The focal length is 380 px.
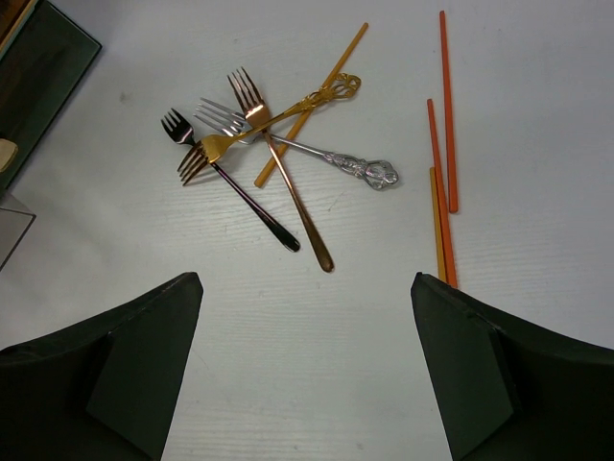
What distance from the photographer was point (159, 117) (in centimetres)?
40.4

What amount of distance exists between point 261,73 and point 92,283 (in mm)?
278

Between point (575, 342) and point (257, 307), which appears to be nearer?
point (575, 342)

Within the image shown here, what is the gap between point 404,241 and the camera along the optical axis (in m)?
0.315

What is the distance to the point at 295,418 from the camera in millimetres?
314

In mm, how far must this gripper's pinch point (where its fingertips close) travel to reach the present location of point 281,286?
191

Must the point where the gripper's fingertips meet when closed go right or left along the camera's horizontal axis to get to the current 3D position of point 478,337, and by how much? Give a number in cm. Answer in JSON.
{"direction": "right", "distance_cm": 4.2}

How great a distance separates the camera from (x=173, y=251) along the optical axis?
0.372 m

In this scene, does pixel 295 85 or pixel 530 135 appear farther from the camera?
pixel 295 85

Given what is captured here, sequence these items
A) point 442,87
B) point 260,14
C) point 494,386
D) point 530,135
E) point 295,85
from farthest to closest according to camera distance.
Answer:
1. point 260,14
2. point 295,85
3. point 442,87
4. point 530,135
5. point 494,386

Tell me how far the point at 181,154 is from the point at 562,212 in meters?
0.346

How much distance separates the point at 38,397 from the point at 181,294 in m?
0.068

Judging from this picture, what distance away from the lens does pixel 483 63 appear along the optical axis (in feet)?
1.059

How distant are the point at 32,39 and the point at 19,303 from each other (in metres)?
0.277

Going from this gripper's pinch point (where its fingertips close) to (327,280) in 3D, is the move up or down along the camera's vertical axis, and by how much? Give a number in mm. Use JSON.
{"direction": "down", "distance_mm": 24}

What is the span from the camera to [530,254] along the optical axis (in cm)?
28.8

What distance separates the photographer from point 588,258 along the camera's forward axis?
0.277m

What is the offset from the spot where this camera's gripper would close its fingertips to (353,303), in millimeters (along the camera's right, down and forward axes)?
(42, 41, 169)

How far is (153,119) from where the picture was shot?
1.330 ft

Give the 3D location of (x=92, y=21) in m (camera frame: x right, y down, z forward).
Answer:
(-0.257, -0.253, 0.456)

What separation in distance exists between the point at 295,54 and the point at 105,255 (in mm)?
284

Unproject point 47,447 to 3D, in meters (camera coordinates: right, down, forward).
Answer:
(-0.046, 0.039, 0.066)

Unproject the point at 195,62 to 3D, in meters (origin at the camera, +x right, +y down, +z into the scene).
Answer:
(-0.116, -0.178, 0.404)

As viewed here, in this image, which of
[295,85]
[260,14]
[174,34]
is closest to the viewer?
[295,85]

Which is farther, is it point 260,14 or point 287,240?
point 260,14

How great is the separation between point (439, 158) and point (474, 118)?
0.149 ft

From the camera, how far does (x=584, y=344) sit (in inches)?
3.01
